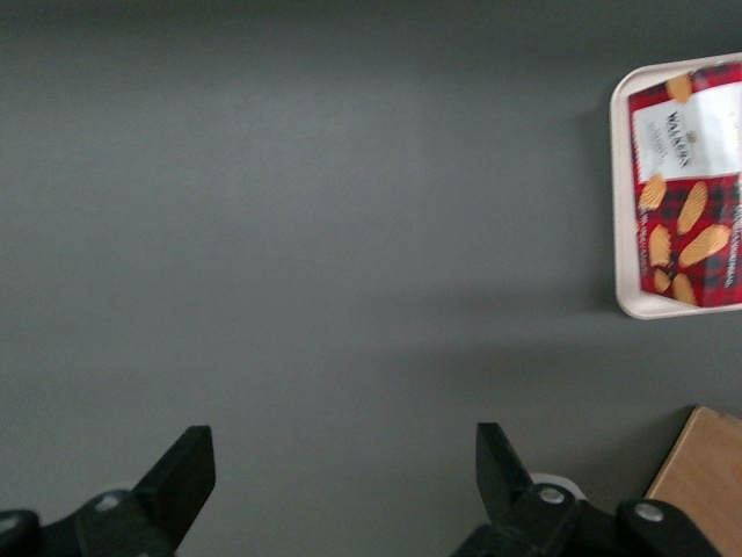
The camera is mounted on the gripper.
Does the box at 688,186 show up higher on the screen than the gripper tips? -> yes
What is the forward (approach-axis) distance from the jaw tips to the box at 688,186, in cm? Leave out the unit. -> 26.8
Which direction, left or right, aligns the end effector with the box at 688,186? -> right
